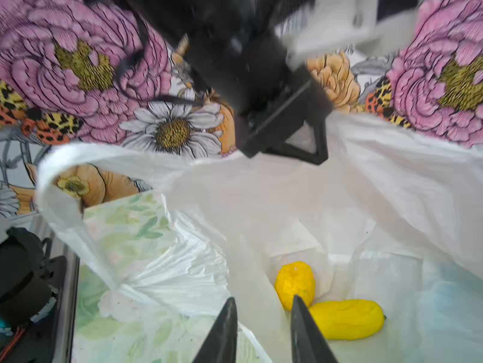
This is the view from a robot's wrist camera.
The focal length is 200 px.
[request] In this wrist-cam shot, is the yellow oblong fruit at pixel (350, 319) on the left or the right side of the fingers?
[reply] right
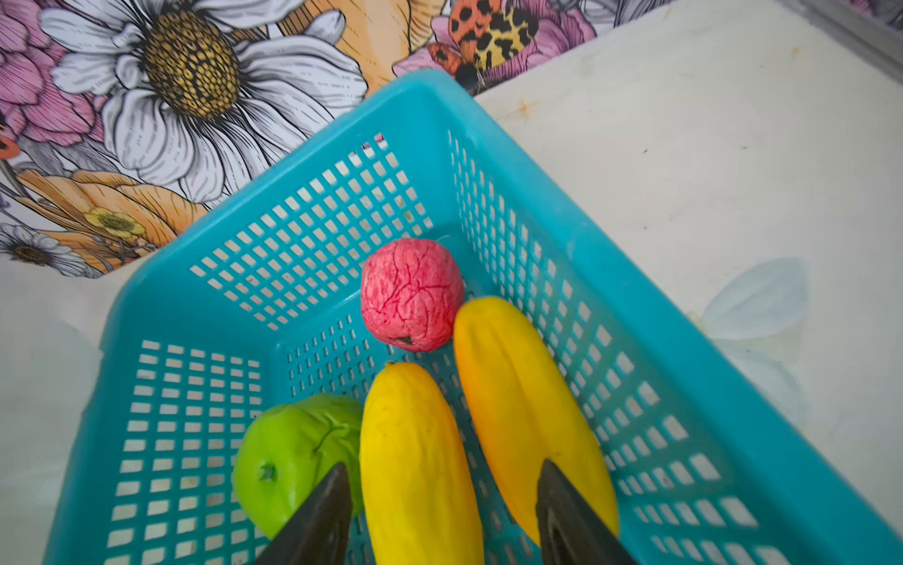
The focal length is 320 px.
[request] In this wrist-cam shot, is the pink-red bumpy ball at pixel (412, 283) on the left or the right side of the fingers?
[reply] left
